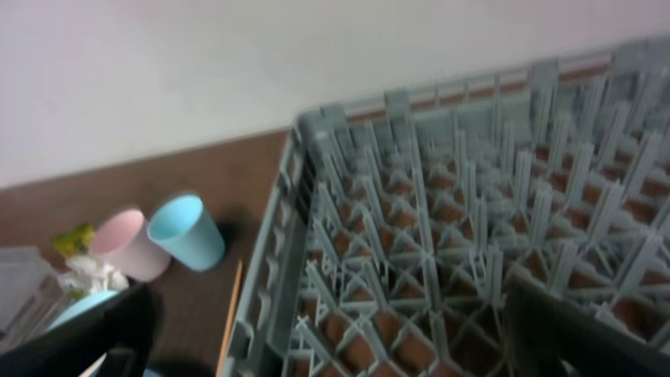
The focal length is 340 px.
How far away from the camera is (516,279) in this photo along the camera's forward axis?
0.324m

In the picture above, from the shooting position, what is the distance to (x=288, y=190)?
419mm

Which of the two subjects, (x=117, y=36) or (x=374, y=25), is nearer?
(x=374, y=25)

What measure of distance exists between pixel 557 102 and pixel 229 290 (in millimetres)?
487

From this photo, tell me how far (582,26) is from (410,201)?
390 mm

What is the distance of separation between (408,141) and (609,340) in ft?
1.444

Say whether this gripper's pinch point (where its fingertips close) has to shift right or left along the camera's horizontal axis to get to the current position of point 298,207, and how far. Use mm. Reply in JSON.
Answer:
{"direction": "left", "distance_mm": 42}

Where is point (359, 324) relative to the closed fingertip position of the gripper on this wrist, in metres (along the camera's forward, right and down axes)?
(0.239, 0.028, 0.100)

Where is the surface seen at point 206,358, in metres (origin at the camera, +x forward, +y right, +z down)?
(0.371, -0.137, 0.189)

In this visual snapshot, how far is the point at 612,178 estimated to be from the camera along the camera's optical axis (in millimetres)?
370

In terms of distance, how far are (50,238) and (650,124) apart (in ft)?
3.168

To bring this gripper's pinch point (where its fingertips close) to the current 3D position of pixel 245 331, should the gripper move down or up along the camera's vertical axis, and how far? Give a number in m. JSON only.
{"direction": "down", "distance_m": 0.089}

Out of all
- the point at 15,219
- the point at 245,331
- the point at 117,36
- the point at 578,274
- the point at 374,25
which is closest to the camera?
the point at 245,331

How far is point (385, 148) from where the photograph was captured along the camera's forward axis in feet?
1.713

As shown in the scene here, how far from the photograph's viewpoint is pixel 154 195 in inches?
25.46

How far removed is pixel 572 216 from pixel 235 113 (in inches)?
22.37

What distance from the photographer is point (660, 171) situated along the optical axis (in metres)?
0.357

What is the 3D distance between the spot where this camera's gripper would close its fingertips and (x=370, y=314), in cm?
26.7

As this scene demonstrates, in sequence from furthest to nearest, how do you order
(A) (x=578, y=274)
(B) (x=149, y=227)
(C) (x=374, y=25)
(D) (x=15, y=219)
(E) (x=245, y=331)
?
(D) (x=15, y=219) > (C) (x=374, y=25) > (B) (x=149, y=227) > (A) (x=578, y=274) > (E) (x=245, y=331)

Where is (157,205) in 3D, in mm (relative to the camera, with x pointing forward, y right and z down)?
(620, -319, 35)

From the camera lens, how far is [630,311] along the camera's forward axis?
0.284m

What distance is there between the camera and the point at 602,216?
0.996 feet

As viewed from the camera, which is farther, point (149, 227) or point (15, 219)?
point (15, 219)

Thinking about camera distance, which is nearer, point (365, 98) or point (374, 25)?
point (365, 98)

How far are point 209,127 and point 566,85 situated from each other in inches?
23.98

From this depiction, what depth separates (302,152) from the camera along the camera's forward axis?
485 mm

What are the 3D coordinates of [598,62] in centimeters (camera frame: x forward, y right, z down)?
(41.8, 33.1, -15.4)
